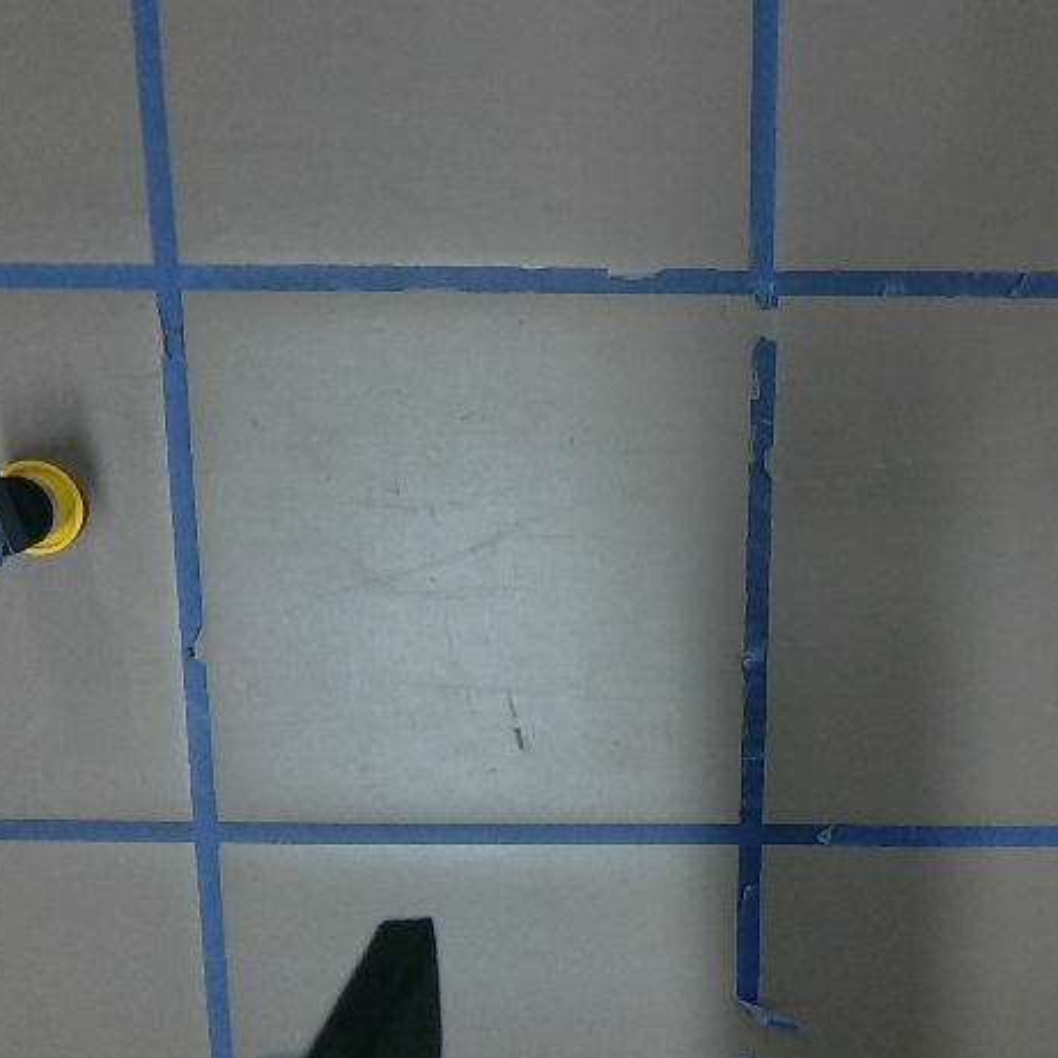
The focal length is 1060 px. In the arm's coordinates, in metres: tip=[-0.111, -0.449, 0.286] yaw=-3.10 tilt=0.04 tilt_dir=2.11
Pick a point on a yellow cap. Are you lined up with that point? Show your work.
Yellow cap: pixel (47, 476)
Going straight down, the gripper lands at: (693, 588)
Error right in the image ≈ -0.260 m
Error up in the image ≈ 0.055 m
Image right, in the arm's axes = (cos(yaw), sin(yaw)) = (cos(-3.10), sin(-3.10)) = (-0.999, -0.042)
Image up, in the arm's axes = (-sin(yaw), cos(yaw)) = (0.042, -0.999)
Move = error right · image right + error up · image up = -0.260 · (-0.999, -0.042) + 0.055 · (0.042, -0.999) = (0.262, -0.044) m
Goal = tip + move = (-0.111, -0.449) + (0.262, -0.044) = (0.151, -0.493) m
Distance to move = √(0.262² + (-0.044)²) = 0.266 m
Lined up (within 0.02 m)? 0.266 ≥ 0.02, so no
